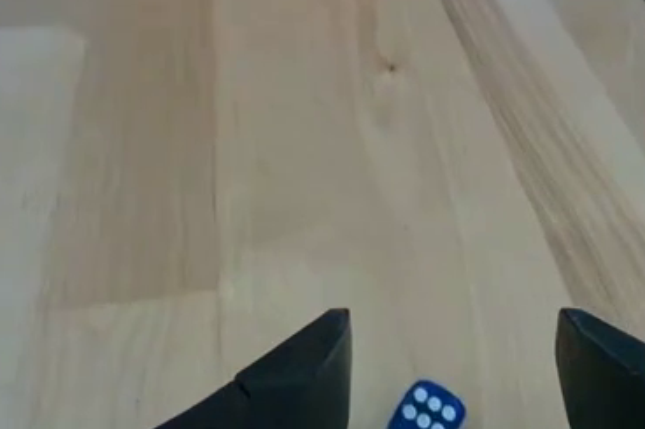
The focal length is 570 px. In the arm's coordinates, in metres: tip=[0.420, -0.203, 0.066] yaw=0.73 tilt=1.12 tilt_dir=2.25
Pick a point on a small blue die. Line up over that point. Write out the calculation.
Small blue die: at (426, 424)
Going straight down, the gripper lands at: (428, 397)
Offset right in the picture ~ 0.000 m
Offset up in the picture ~ -0.006 m
Picture right, in the arm's axes = (cos(yaw), sin(yaw)) = (cos(0.73), sin(0.73)) = (0.745, 0.667)
Picture up, in the arm's axes = (-sin(yaw), cos(yaw)) = (-0.667, 0.745)
Move = offset right * picture right + offset up * picture up = 0.000 * (0.745, 0.667) + (-0.006) * (-0.667, 0.745) = (0.004, -0.004) m
Target = tip + move = (0.420, -0.203) + (0.004, -0.004) = (0.424, -0.207) m
Length of the move = sqrt(0.004**2 + (-0.004)**2) = 0.006 m
Lined up already (within 0.02 m)? 0.006 < 0.02, so yes
